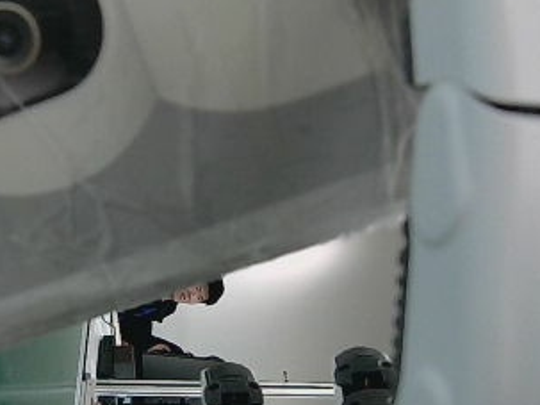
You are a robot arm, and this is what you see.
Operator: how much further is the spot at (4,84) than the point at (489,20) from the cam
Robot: ~4.2 centimetres.
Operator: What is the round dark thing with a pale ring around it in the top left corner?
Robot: A camera lens
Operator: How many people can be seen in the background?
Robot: There is one person visible.
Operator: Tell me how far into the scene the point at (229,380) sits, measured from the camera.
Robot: ~22.9 centimetres.
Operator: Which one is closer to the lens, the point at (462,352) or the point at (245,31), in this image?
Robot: The point at (462,352).
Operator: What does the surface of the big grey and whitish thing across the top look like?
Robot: It looks smeared and streaky, with faint wrinkle-like lines across it.
